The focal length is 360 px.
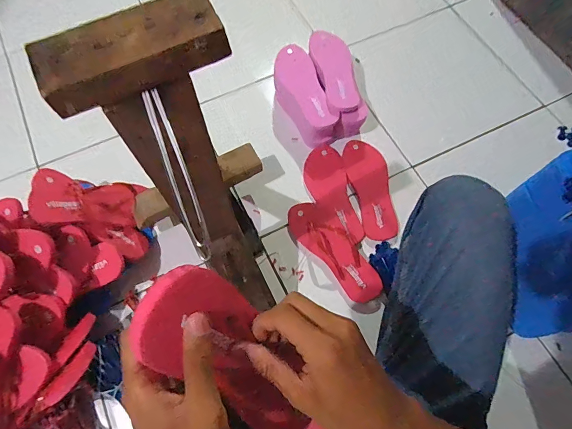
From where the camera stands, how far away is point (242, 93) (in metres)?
0.940

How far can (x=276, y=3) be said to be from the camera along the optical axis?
3.381ft

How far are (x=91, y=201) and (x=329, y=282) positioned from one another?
49.0cm

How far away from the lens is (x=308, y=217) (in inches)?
30.25

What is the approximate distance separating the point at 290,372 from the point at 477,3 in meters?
1.087

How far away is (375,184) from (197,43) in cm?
61.3

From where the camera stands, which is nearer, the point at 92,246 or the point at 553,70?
the point at 92,246

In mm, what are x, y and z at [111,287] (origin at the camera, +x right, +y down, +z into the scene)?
(-332, 140, 670)

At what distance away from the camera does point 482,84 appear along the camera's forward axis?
3.439 ft

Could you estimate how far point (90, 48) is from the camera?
0.808ft

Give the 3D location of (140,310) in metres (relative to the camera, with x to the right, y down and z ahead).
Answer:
(-0.094, 0.062, 0.227)

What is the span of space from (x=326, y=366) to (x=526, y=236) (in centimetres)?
55.0

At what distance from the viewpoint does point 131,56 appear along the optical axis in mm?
250

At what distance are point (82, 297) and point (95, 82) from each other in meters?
0.514

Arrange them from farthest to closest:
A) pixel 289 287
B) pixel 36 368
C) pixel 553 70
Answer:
pixel 553 70, pixel 289 287, pixel 36 368

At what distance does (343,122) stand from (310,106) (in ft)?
0.266

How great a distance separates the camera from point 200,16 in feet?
0.862

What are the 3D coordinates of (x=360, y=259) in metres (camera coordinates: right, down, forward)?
(0.149, 0.092, 0.732)

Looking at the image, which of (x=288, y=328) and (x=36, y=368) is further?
(x=36, y=368)

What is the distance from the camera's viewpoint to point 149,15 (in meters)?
0.256

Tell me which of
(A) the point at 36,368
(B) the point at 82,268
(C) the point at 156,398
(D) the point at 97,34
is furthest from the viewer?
(B) the point at 82,268

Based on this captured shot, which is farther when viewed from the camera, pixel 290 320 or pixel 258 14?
pixel 258 14

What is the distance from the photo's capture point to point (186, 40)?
26.0cm
